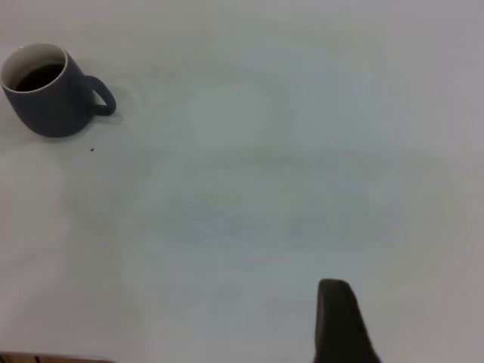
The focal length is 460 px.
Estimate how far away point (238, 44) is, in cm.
66.6
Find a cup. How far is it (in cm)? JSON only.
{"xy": [48, 94], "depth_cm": 51.7}
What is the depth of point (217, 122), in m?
0.60
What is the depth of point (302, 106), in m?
0.60
